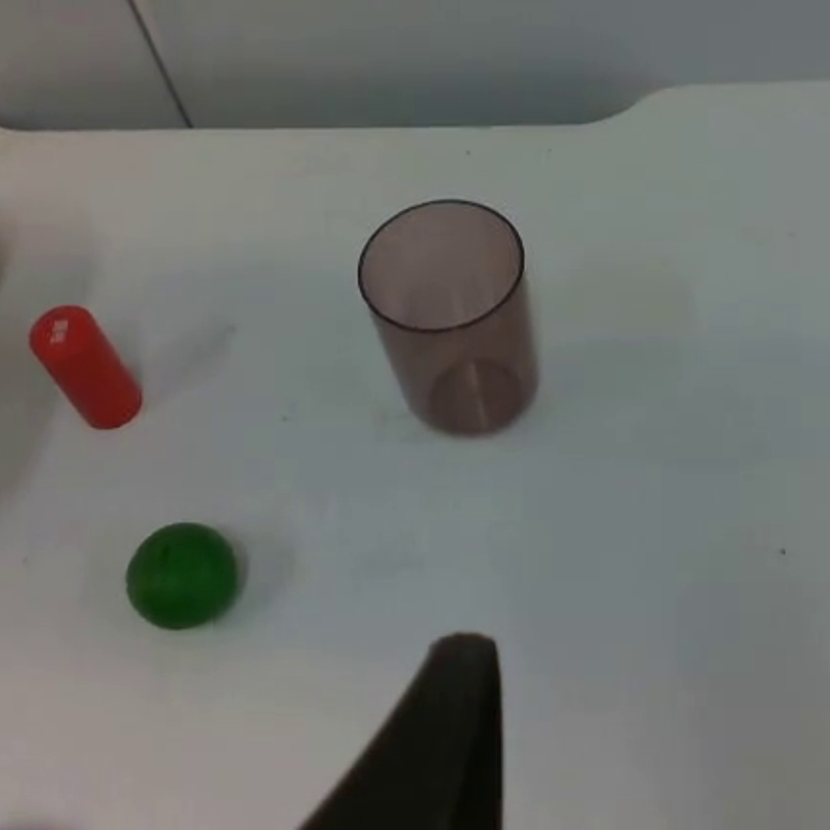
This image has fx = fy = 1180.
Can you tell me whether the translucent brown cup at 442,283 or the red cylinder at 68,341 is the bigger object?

The translucent brown cup

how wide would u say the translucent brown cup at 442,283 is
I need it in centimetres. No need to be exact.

6 cm

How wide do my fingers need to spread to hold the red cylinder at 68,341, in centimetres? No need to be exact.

3 cm

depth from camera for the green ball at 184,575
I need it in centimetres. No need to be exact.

49 cm

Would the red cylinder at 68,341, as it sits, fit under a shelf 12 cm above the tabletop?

Yes

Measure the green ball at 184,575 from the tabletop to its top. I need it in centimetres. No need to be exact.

4 cm

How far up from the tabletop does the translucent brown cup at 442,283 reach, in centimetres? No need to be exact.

10 cm

